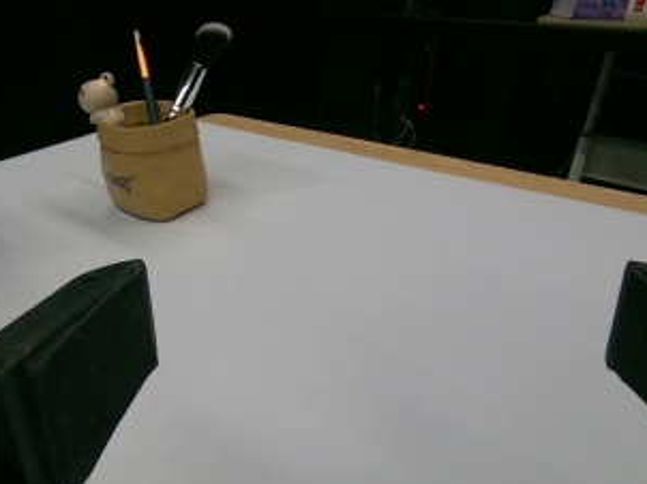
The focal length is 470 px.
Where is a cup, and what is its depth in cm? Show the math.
Position in the image: (153, 168)
Opposite edges: (101, 169), (200, 151)
Apparent span = √((200 - 101)² + (169 - 151)²) = 101 px
Actual span ≈ 7.9 cm
Distance from the camera = focal length × actual span / apparent span = 470 × 7.9 / 101 = 36.8 cm
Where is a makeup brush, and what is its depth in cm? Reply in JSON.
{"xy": [213, 35], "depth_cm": 35.0}
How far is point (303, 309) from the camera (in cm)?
27.4
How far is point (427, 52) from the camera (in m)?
1.906
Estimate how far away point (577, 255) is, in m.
0.319
